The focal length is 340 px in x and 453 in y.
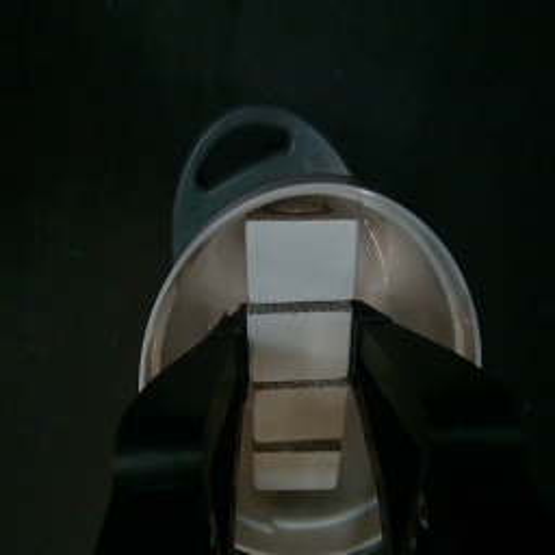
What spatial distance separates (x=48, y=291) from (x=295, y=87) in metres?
0.14

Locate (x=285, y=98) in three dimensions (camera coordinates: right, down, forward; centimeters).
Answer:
(0.3, -5.9, 15.0)

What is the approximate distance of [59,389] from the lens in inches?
7.32

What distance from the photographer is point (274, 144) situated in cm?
15.2

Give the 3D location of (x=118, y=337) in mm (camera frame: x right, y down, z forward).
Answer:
(-85, 24, 178)

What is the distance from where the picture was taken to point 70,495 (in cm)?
20.4

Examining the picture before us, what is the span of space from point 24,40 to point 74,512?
196mm

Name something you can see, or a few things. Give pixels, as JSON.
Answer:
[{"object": "dark band", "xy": [300, 306]}]

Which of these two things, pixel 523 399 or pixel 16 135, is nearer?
pixel 16 135

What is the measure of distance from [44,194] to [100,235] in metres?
0.03

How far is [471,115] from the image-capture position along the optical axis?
0.504 ft

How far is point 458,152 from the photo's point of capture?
0.16 m

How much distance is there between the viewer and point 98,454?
7.78 inches

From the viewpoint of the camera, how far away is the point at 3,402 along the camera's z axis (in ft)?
0.61

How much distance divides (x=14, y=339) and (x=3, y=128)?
0.265ft

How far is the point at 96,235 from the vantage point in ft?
0.54

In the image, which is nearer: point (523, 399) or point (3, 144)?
point (3, 144)
